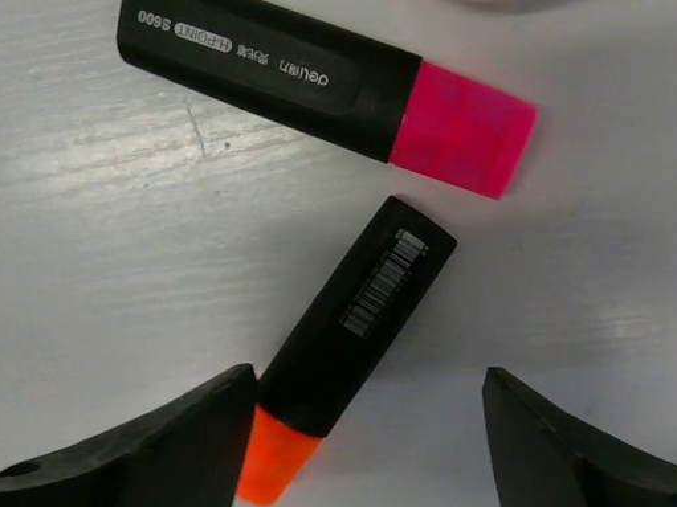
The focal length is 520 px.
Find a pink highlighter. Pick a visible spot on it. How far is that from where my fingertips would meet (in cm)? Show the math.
Where the fingertips would meet: pixel (367, 380), depth: about 14.9 cm
Pink highlighter: pixel (325, 80), depth: about 12.6 cm
Ahead = object depth - fingertip depth = 12.6 - 14.9 = -2.3 cm
Right of the fingertips: about -0.9 cm
Down from the fingertips: about -7.6 cm
Distance = sqrt(ahead^2 + right^2 + down^2) = sqrt((-2.3)^2 + (-0.9)^2 + (-7.6)^2) = 8.0 cm
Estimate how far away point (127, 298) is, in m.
0.157
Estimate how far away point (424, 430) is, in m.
0.173
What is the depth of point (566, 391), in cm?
16.9
